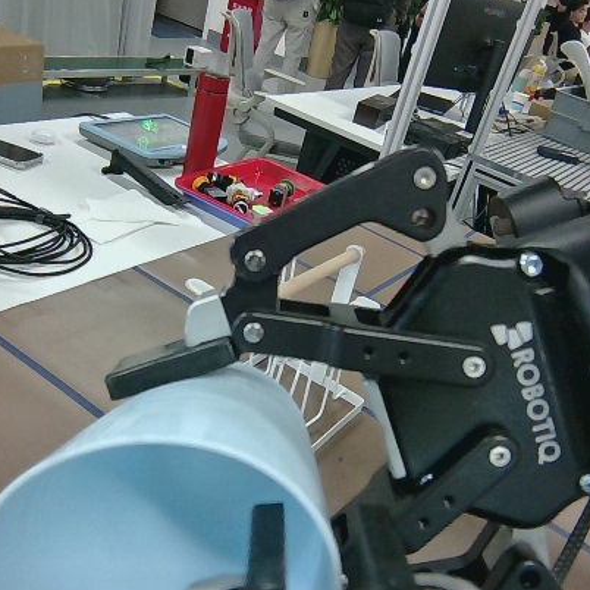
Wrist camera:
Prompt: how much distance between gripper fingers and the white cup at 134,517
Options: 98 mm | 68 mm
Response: 68 mm

